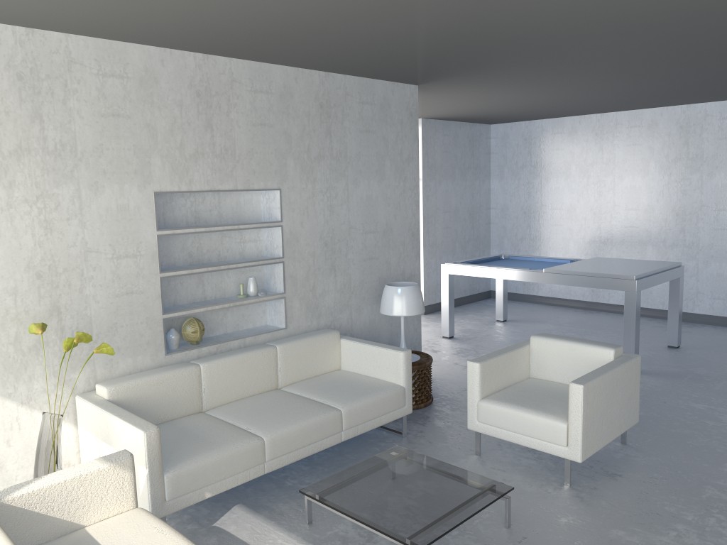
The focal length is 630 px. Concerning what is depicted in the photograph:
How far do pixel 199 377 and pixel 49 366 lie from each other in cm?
81

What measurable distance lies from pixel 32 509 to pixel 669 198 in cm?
718

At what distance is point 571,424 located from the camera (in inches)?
134

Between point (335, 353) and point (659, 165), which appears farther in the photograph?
point (659, 165)

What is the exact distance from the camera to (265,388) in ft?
13.4

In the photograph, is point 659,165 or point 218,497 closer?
point 218,497

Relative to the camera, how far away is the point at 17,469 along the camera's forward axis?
3.26 m

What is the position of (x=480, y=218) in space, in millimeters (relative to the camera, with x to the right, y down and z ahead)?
(1656, -760, 8925)

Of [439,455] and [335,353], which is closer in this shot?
[439,455]

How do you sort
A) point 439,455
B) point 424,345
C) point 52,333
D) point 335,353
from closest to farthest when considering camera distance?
point 52,333 < point 439,455 < point 335,353 < point 424,345

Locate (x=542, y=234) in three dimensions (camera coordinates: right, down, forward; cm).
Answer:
(243, -52, 858)

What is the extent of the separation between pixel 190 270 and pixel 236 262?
33cm

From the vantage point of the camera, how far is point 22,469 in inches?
129

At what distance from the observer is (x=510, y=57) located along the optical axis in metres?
4.19

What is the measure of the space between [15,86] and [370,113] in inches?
99.7

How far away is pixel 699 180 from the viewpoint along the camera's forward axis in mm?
7123

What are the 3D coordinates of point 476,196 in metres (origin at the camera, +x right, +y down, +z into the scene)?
(1.58, -1.06, 8.81)

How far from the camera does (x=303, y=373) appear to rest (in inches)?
169

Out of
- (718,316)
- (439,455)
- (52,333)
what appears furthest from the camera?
(718,316)

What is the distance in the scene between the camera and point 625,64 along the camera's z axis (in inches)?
180

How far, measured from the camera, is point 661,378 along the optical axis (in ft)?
17.5

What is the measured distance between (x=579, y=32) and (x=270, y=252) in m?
2.43

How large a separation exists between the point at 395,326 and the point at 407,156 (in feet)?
4.67
